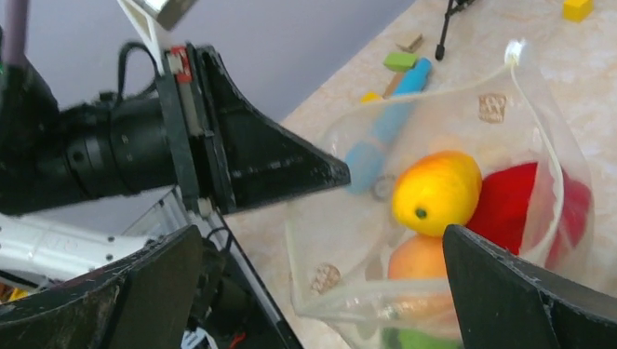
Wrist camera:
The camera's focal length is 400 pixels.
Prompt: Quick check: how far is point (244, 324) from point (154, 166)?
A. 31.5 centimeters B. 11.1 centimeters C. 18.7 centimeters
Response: A.

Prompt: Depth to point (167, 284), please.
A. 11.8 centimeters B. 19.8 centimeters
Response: A.

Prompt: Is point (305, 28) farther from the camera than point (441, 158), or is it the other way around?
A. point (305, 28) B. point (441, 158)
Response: A.

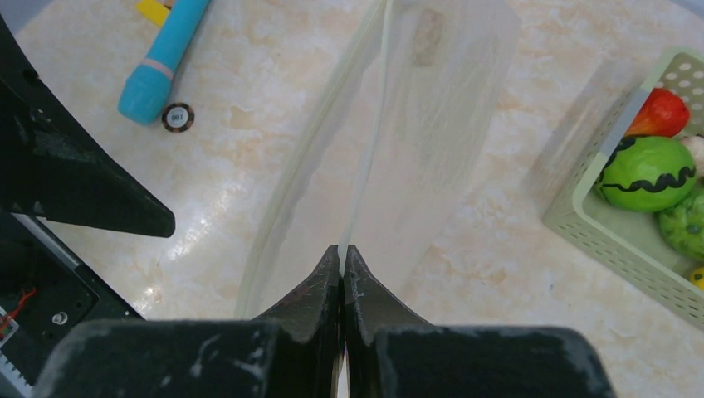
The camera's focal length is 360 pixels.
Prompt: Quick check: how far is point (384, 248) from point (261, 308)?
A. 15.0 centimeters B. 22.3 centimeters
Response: A.

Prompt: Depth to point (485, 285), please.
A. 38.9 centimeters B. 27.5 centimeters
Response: A.

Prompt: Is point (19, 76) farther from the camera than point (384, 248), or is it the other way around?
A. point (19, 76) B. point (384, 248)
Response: B.

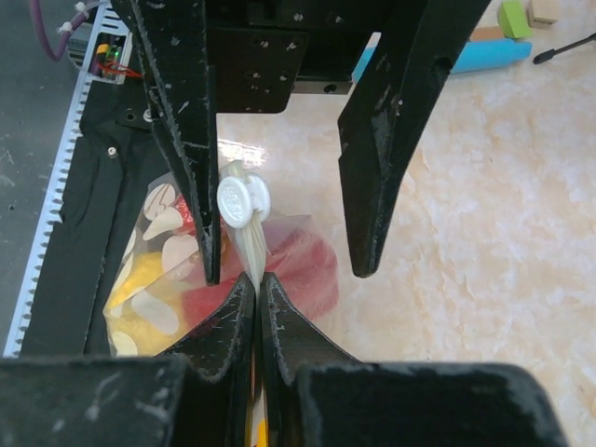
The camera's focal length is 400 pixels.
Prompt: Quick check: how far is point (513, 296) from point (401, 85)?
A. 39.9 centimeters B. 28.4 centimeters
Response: A.

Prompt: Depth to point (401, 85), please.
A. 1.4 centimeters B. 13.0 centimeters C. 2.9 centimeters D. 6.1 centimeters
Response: B.

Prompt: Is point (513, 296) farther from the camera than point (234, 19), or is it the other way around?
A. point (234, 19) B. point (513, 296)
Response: B.

